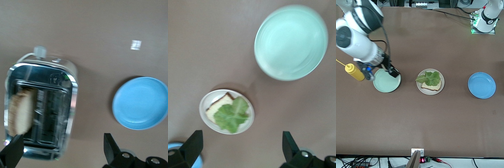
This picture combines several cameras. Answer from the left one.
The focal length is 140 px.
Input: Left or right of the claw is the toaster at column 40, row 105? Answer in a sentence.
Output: To line up with the toaster at column 40, row 105, the gripper must shift left.
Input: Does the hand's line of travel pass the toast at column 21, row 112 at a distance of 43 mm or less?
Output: no
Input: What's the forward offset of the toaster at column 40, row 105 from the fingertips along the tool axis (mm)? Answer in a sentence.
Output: The approach-axis offset between the TCP and the toaster at column 40, row 105 is 139 mm.
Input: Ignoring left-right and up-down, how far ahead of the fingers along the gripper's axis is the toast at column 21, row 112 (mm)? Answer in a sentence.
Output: Projected onto the approach axis, the distance from the fingertips to the toast at column 21, row 112 comes to 114 mm.
